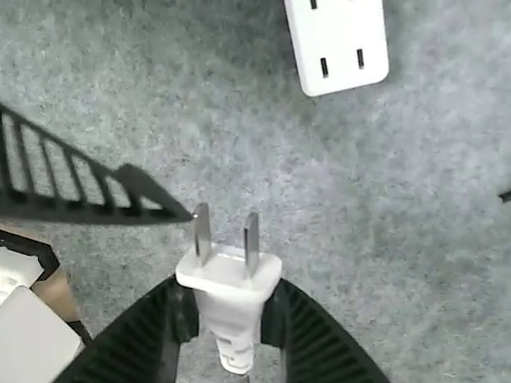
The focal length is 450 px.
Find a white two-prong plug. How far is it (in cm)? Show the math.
Location: (227, 279)
Endpoints: (175, 270), (267, 299)
Size in pixels = √((267 − 175)² + (299 − 270)²) = 96 px
Real size ≈ 2.3 cm
Distance = focal length × real size ÷ size in pixels = 450 × 2.3 ÷ 96 = 10.8 cm
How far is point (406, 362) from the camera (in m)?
0.236
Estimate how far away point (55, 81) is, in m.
0.182
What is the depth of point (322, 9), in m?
0.142
